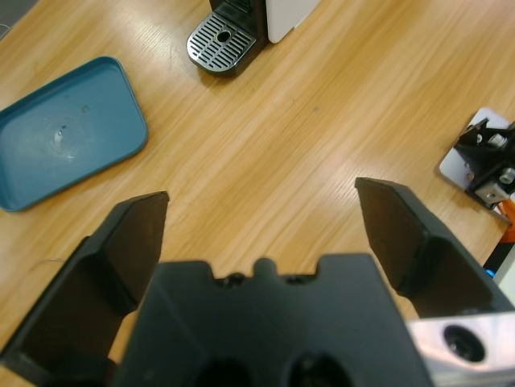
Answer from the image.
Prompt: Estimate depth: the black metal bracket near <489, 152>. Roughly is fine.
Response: Approx. 26 centimetres.

